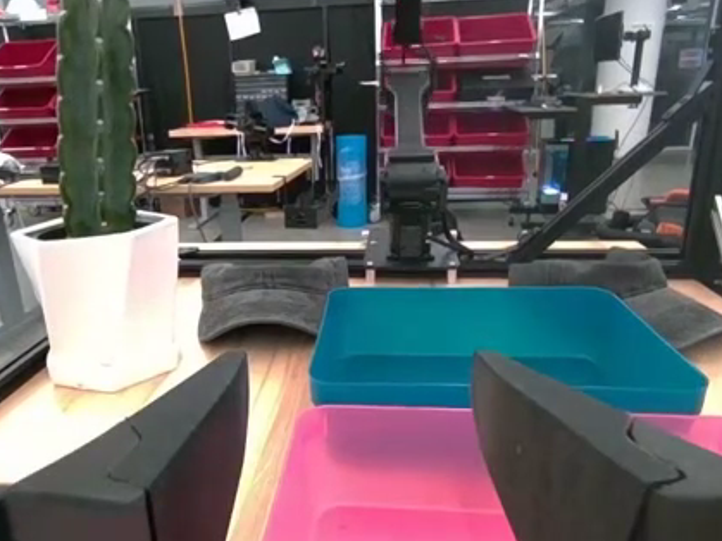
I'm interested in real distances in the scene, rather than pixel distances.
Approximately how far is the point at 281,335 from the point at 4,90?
440.7cm

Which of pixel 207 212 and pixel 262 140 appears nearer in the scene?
pixel 207 212

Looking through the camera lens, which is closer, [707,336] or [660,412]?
[660,412]

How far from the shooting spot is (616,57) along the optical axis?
3548mm

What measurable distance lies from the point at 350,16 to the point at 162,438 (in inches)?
160.05

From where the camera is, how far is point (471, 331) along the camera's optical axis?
1.784 feet

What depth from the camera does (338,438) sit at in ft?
1.122

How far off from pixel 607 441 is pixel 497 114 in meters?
3.669

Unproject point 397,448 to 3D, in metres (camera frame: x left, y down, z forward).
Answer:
(-0.022, 0.111, 0.347)

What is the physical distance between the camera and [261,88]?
12.226ft

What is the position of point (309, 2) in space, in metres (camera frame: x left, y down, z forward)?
(0.353, -1.787, 3.727)

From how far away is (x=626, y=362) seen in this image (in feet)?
1.560

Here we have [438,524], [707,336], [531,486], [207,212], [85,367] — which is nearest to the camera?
[531,486]

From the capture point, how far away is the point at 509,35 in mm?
3436

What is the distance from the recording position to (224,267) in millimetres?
732

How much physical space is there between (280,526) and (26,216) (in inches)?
121.89

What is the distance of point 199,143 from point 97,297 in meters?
3.134

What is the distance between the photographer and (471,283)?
2.414ft

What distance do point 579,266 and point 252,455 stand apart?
44.9 cm

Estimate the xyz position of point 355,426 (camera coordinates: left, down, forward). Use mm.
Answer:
(4, 96, 341)

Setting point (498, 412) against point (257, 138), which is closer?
point (498, 412)

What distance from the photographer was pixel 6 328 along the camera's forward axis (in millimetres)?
2753

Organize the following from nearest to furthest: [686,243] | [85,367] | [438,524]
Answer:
[438,524]
[85,367]
[686,243]
